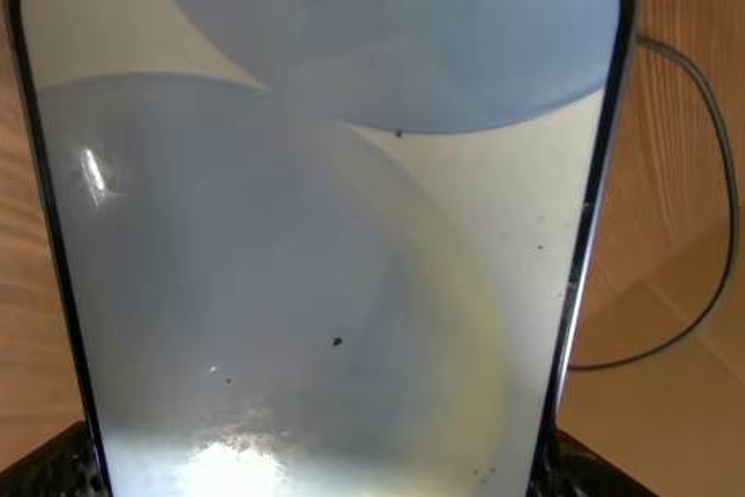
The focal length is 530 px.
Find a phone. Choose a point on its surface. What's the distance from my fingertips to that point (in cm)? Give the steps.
Where the fingertips would meet: pixel (322, 452), depth ≈ 9.5 cm
Phone: pixel (320, 135), depth ≈ 6.9 cm
Forward = object depth − fingertip depth = 6.9 − 9.5 = -2.6 cm
Right of the fingertips ≈ 0.0 cm
Down from the fingertips ≈ -5.1 cm
Total distance = √(forward² + right² + down²) = √((-2.6)² + 0.0² + (-5.1)²) = 5.7 cm
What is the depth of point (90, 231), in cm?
7.5
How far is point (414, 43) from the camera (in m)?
0.064
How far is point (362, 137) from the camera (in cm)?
6.9
